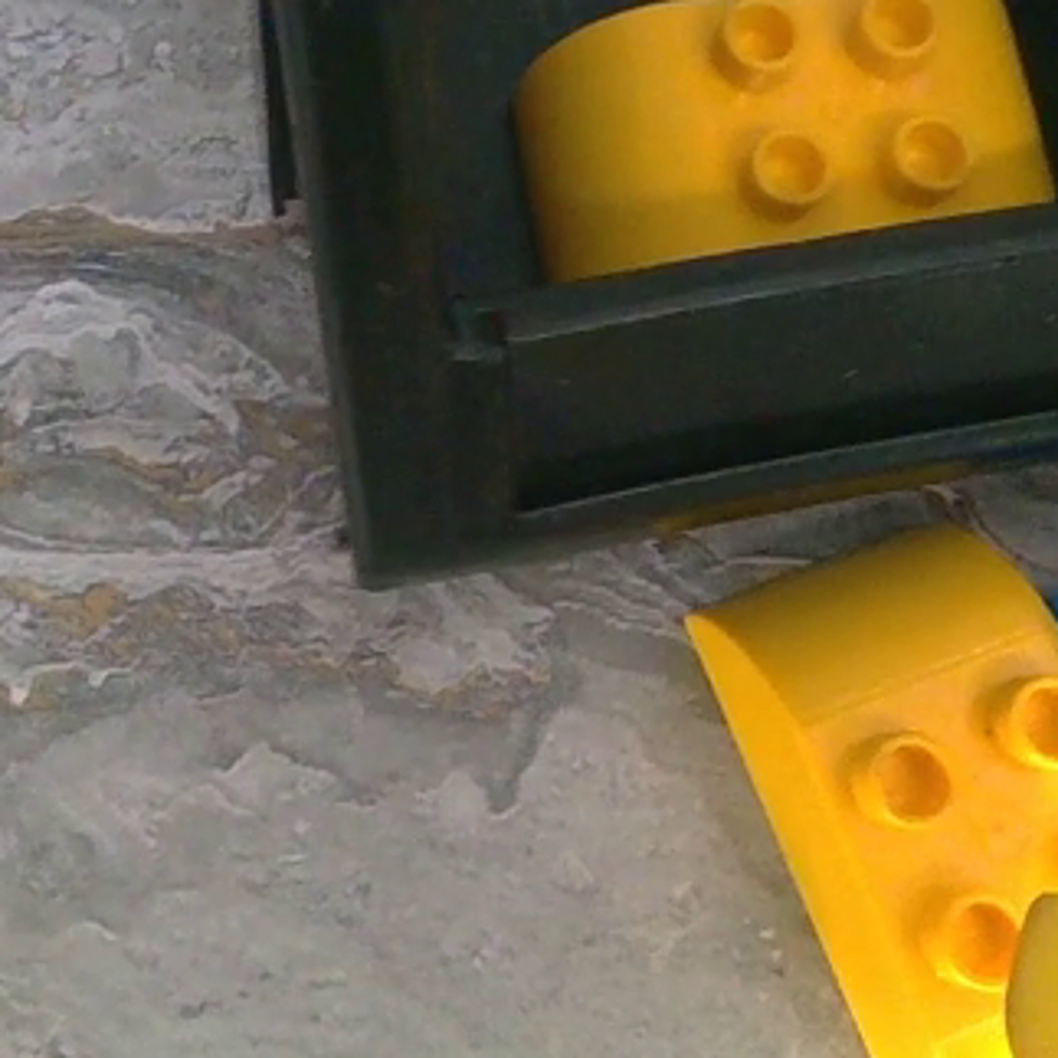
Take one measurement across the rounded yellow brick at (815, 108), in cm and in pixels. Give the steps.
Real size ≈ 5.9 cm
Endpoints: (521, 158), (1022, 74)
Size in pixels = √((1022 − 521)² + (158 − 74)²) = 508 px
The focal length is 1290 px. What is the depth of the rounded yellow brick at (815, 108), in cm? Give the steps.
Depth = focal length × real size ÷ size in pixels = 1290 × 5.9 ÷ 508 = 15.0 cm
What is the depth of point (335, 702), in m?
0.147
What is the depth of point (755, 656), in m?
0.136
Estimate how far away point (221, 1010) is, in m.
0.139
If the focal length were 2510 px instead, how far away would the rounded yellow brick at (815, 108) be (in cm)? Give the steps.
Depth = focal length × real size ÷ size in pixels = 2510 × 5.9 ÷ 508 = 29.2 cm
